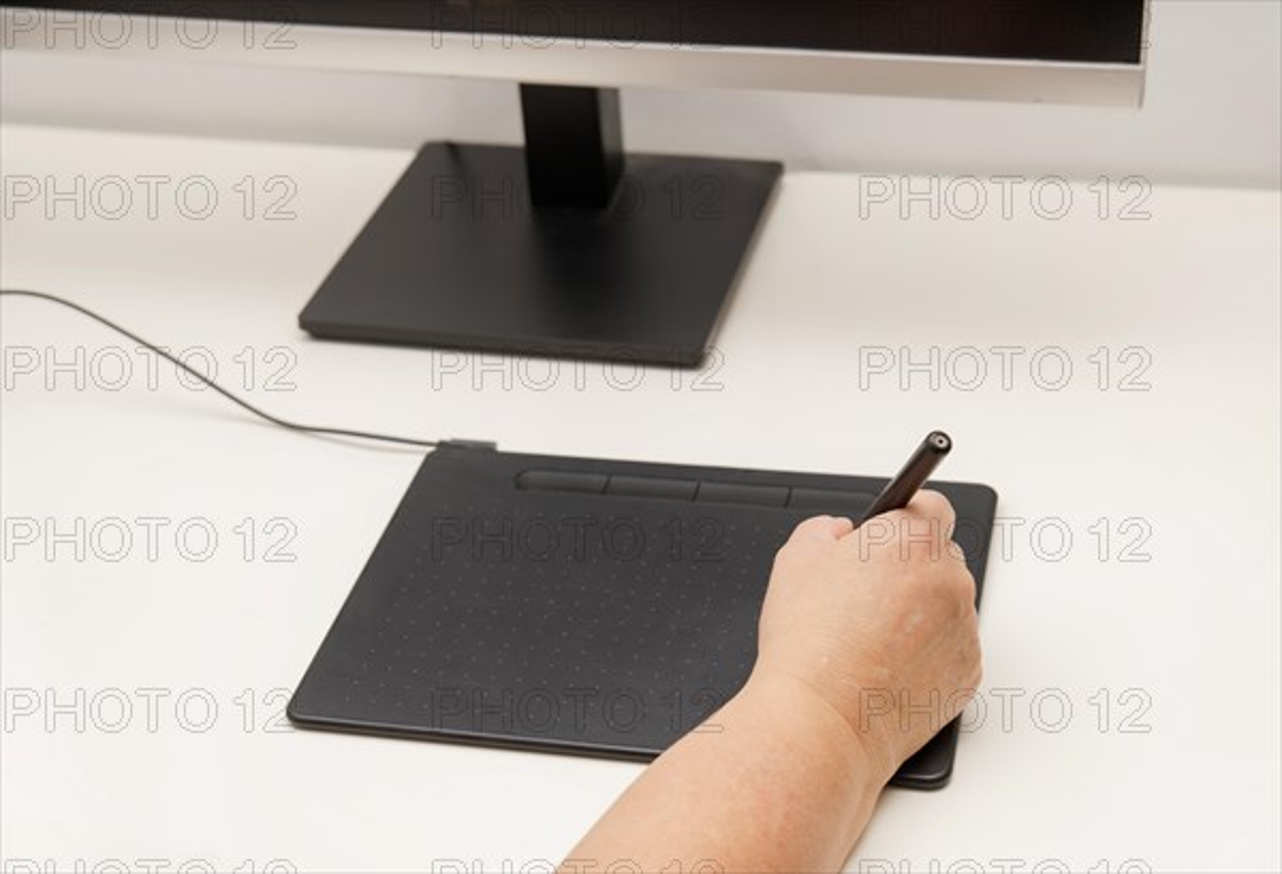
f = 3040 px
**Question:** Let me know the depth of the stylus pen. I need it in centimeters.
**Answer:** About 83.9 centimetres

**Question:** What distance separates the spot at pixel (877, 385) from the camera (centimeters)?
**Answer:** About 100.2 centimetres

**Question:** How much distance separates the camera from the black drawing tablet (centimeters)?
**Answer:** About 90.3 centimetres

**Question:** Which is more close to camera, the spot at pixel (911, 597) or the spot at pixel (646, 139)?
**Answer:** The spot at pixel (911, 597)

